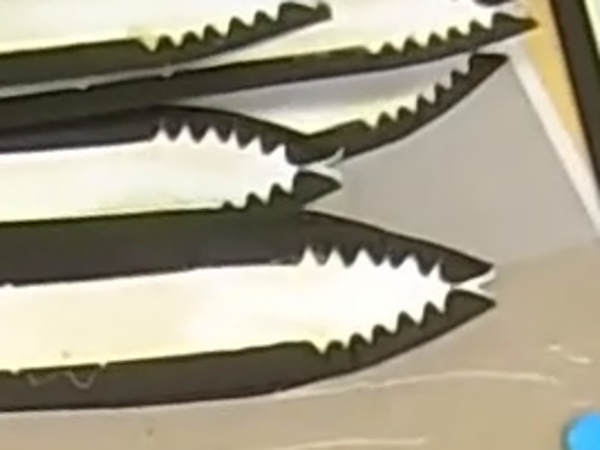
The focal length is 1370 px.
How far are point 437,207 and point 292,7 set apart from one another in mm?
61

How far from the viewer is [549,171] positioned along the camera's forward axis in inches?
13.97

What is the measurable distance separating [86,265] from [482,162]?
0.347ft

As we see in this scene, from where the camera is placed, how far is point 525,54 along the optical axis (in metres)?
0.370

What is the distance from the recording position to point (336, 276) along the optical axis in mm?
318

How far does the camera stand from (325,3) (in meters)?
0.335

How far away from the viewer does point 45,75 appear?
318 mm

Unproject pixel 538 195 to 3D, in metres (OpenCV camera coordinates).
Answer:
(0.058, -0.007, 0.351)

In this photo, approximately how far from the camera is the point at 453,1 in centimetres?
34.5

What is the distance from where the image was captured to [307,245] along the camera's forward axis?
1.045ft

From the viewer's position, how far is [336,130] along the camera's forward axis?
1.130 feet

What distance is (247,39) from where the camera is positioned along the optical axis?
32.7cm

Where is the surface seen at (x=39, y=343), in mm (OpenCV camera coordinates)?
(-59, 27, 303)

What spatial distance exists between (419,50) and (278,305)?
0.072m

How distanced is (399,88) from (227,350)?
8.6cm

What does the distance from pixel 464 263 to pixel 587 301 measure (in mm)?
33

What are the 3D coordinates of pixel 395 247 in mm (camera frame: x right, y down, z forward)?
(21, 5, 323)

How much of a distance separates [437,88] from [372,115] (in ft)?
0.064
